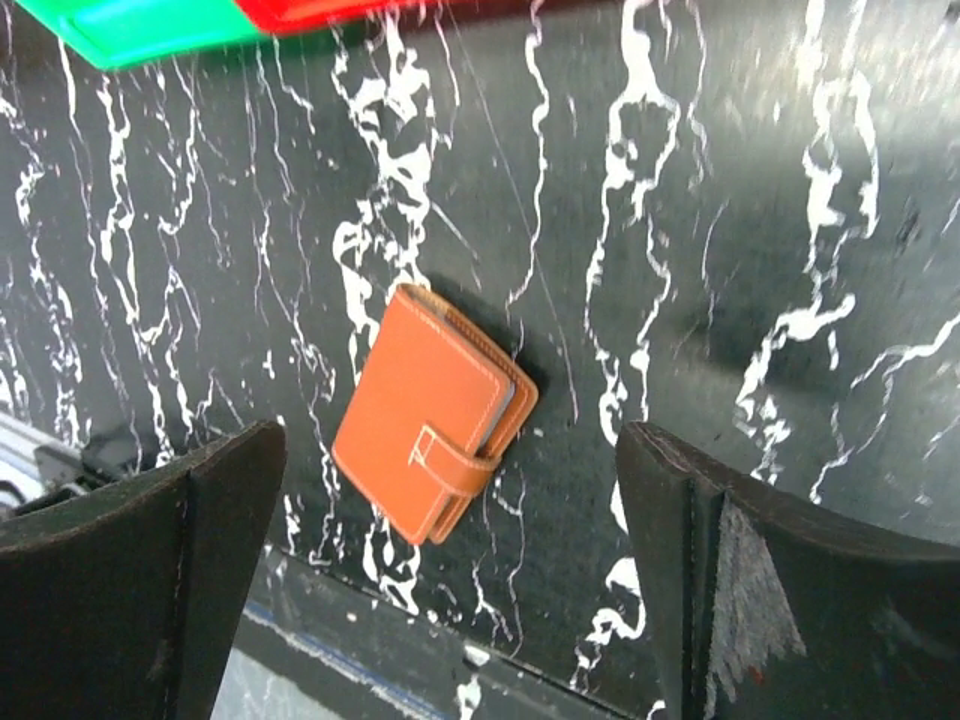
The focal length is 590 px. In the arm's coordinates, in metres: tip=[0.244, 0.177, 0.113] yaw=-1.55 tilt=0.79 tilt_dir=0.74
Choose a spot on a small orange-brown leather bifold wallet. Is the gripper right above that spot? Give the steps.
Small orange-brown leather bifold wallet: pixel (441, 401)
Where the gripper would land: (596, 342)
Error right in the picture ≈ -0.059 m
Error up in the picture ≈ -0.030 m
Picture right, in the arm's axes = (cos(yaw), sin(yaw)) = (cos(-1.55), sin(-1.55)) = (0.021, -1.000)
Picture up, in the arm's axes = (-sin(yaw), cos(yaw)) = (1.000, 0.021)
Move = error right × picture right + error up × picture up = -0.059 × (0.021, -1.000) + (-0.030) × (1.000, 0.021) = (-0.031, 0.058) m
Target = tip + move = (0.244, 0.177) + (-0.031, 0.058) = (0.213, 0.235) m
Distance to move = √((-0.031)² + 0.058²) = 0.066 m
Lined up (within 0.02 m)? 0.066 ≥ 0.02, so no
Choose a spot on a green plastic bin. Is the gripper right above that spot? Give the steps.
Green plastic bin: pixel (117, 33)
Where the gripper would land: (596, 342)
Error right in the picture ≈ -0.217 m
Error up in the picture ≈ 0.121 m
Picture right, in the arm's axes = (cos(yaw), sin(yaw)) = (cos(-1.55), sin(-1.55)) = (0.021, -1.000)
Picture up, in the arm's axes = (-sin(yaw), cos(yaw)) = (1.000, 0.021)
Move = error right × picture right + error up × picture up = -0.217 × (0.021, -1.000) + 0.121 × (1.000, 0.021) = (0.116, 0.220) m
Target = tip + move = (0.244, 0.177) + (0.116, 0.220) = (0.360, 0.397) m
Distance to move = √(0.116² + 0.220²) = 0.249 m
Lined up (within 0.02 m)? 0.249 ≥ 0.02, so no
